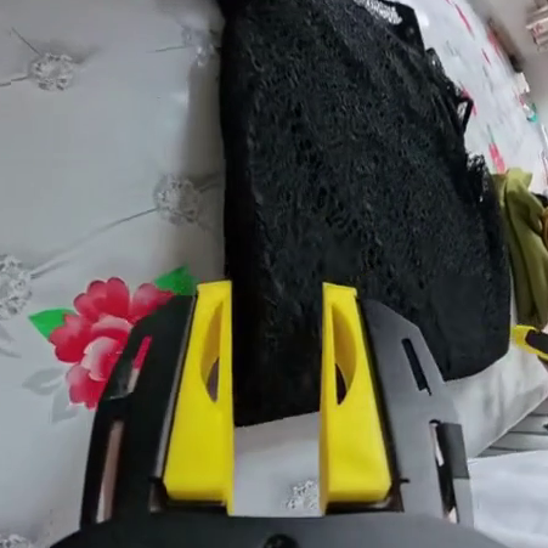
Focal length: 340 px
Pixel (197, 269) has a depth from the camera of 8.3 inches.
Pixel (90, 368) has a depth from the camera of 6.4 inches.
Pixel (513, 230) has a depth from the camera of 22.6 inches.
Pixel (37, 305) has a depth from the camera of 6.1 inches.
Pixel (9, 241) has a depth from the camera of 5.9 inches.
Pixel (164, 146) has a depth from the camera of 8.3 inches.
